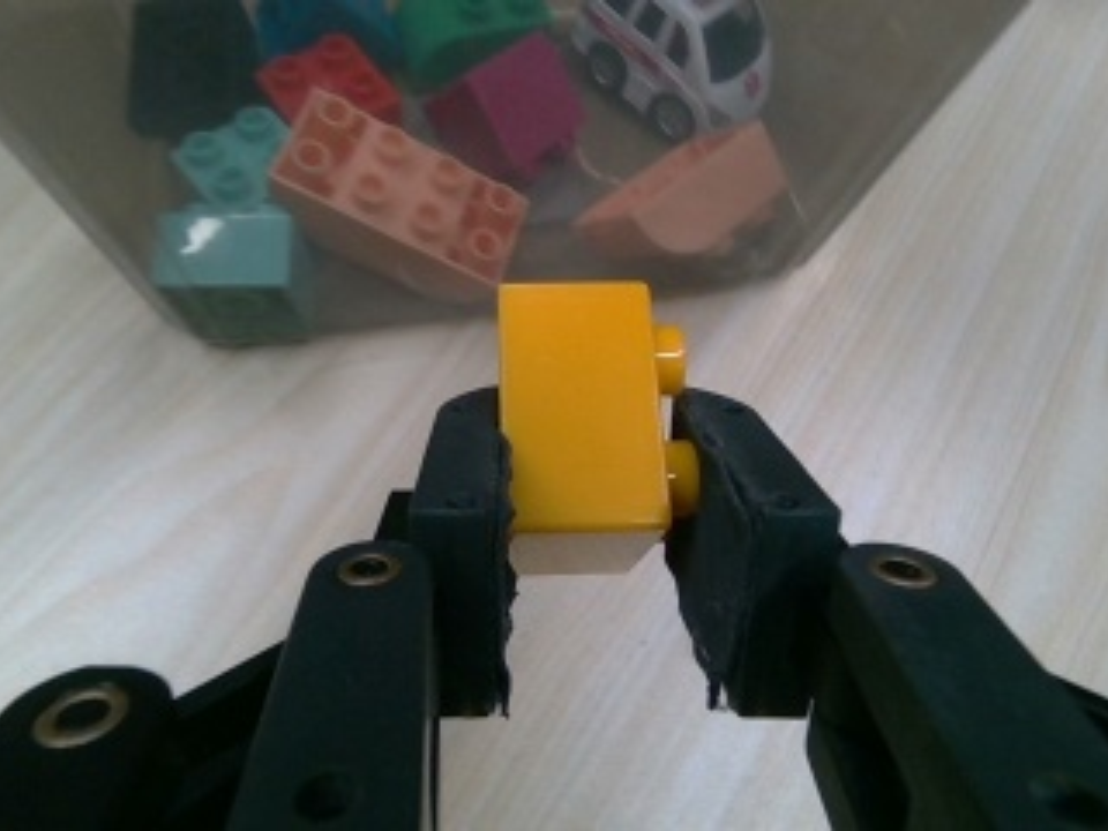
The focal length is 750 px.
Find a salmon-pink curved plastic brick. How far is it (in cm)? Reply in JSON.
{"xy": [701, 195], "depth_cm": 17.9}
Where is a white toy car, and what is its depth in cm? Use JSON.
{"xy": [676, 53], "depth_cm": 13.7}
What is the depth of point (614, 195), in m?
0.173
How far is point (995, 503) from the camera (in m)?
0.201
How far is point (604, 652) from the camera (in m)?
0.178
